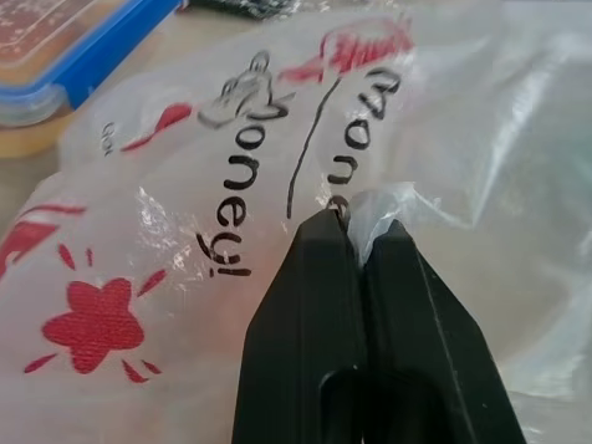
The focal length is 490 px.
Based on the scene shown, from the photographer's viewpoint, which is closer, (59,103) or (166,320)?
(166,320)

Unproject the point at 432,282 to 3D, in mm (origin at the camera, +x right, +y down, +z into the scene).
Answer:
(20, 9, 72)

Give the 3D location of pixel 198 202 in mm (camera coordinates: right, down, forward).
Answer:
(-24, -5, 123)

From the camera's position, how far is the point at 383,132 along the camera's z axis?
0.124 metres

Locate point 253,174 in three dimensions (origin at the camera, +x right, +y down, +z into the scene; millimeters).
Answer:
(-11, -12, 121)

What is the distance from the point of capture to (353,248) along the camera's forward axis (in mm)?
80

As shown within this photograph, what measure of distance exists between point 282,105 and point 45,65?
0.144 meters

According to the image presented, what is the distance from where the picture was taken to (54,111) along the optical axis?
0.738 feet

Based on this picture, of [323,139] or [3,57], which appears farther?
[3,57]

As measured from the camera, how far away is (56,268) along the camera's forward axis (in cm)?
12.5

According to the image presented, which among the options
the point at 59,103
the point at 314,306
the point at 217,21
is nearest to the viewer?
the point at 314,306

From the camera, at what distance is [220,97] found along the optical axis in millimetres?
149

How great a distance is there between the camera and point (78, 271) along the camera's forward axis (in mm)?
123

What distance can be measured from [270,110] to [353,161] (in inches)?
1.18

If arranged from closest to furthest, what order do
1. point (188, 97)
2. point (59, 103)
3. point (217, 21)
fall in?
point (188, 97) < point (59, 103) < point (217, 21)

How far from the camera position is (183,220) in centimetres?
12.2

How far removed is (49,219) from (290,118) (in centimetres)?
7.3

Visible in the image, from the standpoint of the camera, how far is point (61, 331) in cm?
11.7

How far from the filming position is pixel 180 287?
0.380ft

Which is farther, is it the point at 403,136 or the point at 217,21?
the point at 217,21

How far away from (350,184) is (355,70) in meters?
0.041

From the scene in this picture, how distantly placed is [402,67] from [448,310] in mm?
85
